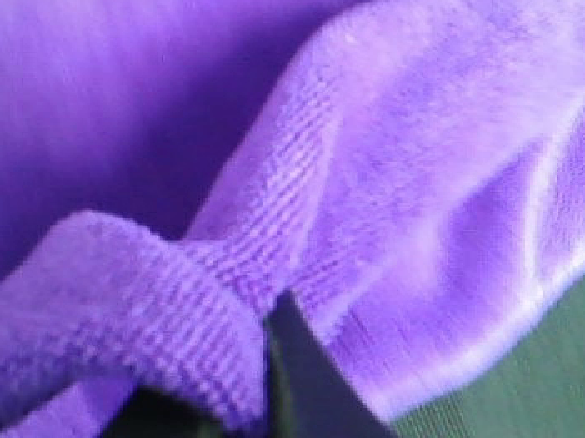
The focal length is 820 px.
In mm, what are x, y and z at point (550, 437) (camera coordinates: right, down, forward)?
(57, 48, 196)

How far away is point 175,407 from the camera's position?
0.087m

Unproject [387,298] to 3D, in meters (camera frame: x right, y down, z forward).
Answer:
(0.019, 0.016, 0.166)

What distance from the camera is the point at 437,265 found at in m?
0.172

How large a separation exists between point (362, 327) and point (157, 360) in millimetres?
78

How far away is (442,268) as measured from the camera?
17.3cm

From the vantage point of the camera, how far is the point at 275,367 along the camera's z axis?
9.6 cm

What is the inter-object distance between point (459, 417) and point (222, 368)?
0.336 feet

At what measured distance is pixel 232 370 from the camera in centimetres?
9.3

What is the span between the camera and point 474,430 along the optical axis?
0.608 ft

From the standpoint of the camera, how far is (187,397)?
0.289ft

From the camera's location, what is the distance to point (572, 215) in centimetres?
18.8

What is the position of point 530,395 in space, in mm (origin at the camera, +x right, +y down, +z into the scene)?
(53, 39, 193)

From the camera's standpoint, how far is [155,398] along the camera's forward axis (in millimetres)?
88
